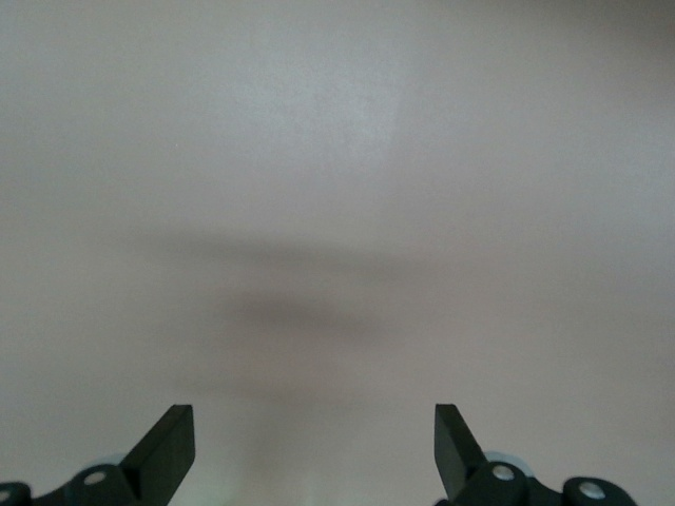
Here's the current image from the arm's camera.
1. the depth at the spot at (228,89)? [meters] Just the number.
0.500
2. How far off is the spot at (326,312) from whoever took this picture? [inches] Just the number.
22.8
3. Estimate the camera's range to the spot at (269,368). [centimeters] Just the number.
58.7
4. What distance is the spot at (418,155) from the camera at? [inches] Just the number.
21.0
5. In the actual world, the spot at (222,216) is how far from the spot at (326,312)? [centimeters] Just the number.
19.4
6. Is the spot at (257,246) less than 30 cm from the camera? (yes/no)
no
